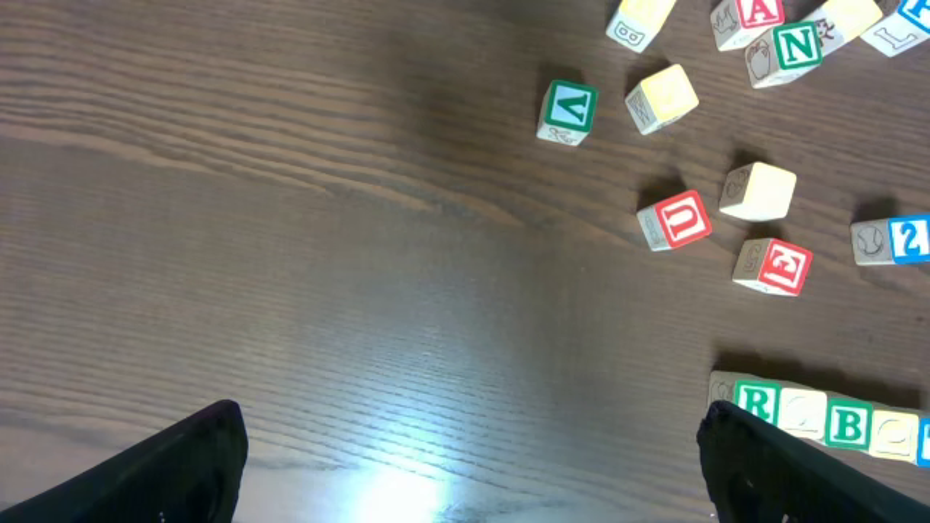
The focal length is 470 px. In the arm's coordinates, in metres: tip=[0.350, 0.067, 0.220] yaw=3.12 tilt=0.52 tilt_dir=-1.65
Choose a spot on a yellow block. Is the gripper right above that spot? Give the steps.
Yellow block: at (666, 86)
Where the gripper would land: (454, 332)
Offset right in the image ≈ 0.133 m
Offset up in the image ≈ 0.160 m
Image right, in the arm's axes = (cos(yaw), sin(yaw)) = (cos(3.12), sin(3.12)) = (-1.000, 0.022)
Image up, in the arm's axes = (-sin(yaw), cos(yaw)) = (-0.022, -1.000)
Move = offset right × image right + offset up × image up = 0.133 × (-1.000, 0.022) + 0.160 × (-0.022, -1.000) = (-0.137, -0.157) m
Goal = tip + move = (0.350, 0.067) + (-0.137, -0.157) = (0.213, -0.090) m
Length of the move = √((-0.137)² + (-0.157)²) = 0.208 m
Lined up (within 0.02 m)? 0.208 ≥ 0.02, so no
